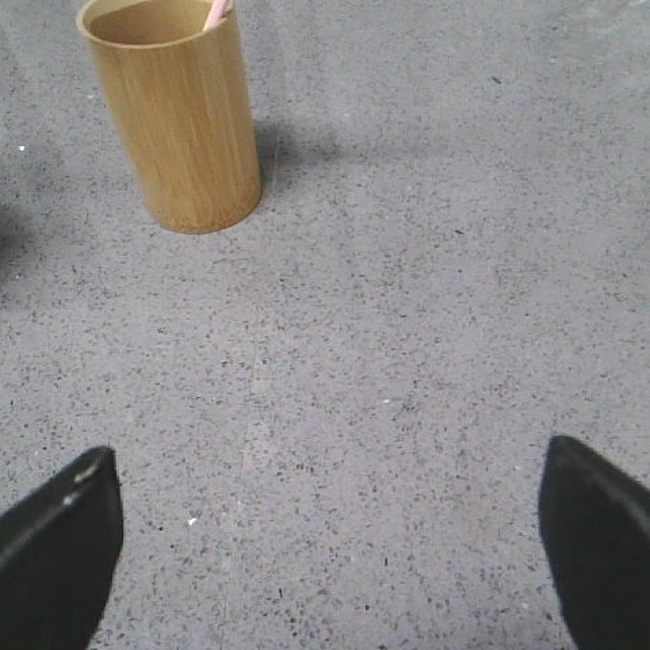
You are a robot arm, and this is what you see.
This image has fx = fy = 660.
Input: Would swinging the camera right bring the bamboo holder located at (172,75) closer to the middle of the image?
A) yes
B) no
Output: B
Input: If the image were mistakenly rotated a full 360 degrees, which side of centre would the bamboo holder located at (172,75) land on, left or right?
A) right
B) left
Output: B
